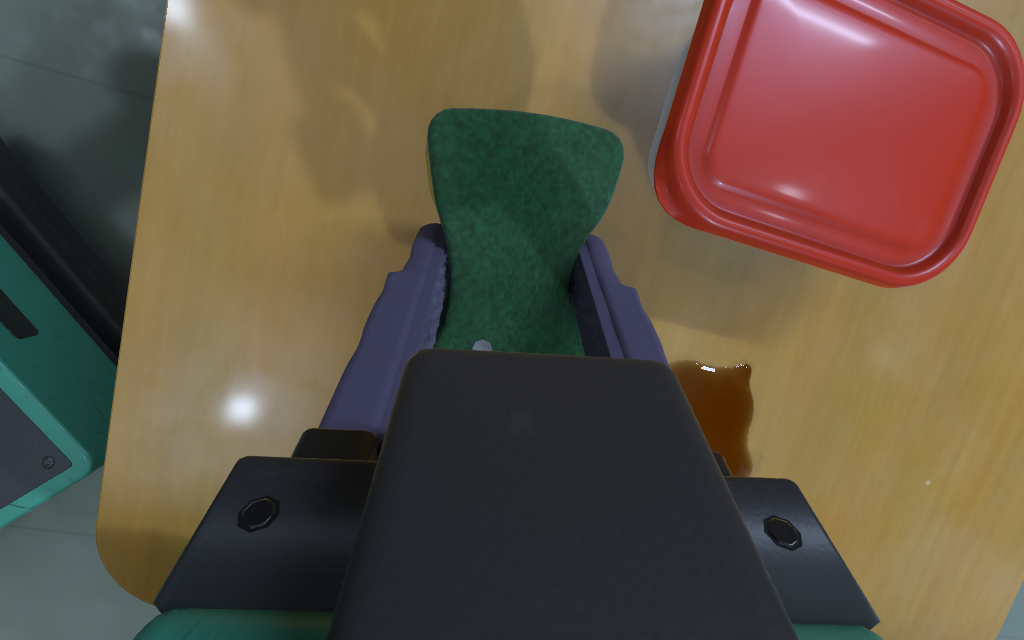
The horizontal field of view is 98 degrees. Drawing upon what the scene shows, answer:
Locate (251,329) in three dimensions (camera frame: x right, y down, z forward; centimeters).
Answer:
(-12.5, 0.5, 21.6)

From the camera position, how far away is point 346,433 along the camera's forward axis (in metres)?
0.08

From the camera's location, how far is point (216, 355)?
0.21m

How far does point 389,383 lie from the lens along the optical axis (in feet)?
0.30

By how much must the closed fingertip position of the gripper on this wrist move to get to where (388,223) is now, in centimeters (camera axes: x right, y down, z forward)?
(-5.9, -2.1, 5.0)

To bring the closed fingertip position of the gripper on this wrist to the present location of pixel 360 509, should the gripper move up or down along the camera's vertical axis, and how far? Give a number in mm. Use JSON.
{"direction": "down", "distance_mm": 50}

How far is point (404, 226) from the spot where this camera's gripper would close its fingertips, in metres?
0.08

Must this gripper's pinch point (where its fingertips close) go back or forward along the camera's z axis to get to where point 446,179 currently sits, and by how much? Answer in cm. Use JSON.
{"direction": "back", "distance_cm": 2.9}

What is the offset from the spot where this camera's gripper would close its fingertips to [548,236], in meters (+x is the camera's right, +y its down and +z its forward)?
(0.012, -0.002, -0.019)

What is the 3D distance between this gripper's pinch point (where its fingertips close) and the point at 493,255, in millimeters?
23

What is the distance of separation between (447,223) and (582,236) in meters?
0.04

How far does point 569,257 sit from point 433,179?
0.05m

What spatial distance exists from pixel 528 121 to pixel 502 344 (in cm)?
7.2

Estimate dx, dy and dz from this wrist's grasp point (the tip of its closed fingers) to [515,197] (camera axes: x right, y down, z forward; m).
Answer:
(0.002, -0.013, -0.023)

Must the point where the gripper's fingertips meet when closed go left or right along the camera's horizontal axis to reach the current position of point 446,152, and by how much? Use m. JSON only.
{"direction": "left", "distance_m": 0.019}

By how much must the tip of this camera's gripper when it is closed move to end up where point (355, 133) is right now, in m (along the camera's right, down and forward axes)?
(-0.072, -0.060, 0.041)

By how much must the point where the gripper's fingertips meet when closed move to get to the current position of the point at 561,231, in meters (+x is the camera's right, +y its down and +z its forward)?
(0.017, -0.003, -0.019)

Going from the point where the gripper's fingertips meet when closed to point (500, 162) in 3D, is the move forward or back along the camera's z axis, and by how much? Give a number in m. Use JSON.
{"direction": "back", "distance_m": 0.026}

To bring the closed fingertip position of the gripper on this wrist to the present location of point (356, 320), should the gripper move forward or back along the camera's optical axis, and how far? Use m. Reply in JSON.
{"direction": "forward", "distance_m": 0.056}

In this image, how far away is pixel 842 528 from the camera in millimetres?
296
